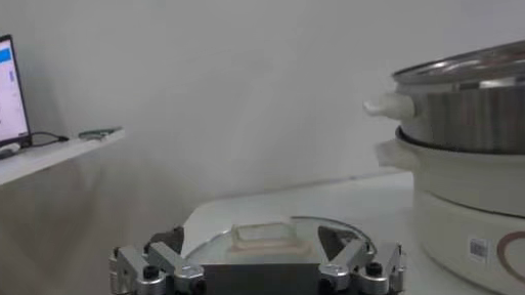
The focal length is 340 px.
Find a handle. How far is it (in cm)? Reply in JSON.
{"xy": [393, 104], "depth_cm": 36.2}
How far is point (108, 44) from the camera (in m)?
0.754
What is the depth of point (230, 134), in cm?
74.9
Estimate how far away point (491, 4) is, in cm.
58.9
